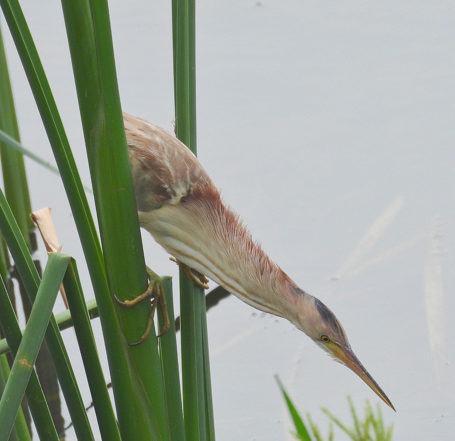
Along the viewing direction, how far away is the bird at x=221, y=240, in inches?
Around 23.1 inches
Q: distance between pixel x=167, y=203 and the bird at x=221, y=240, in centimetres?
Around 4.3 centimetres
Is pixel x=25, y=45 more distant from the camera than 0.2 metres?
Yes
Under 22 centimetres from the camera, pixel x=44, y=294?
No
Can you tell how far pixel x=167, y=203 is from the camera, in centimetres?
Around 59.5 centimetres
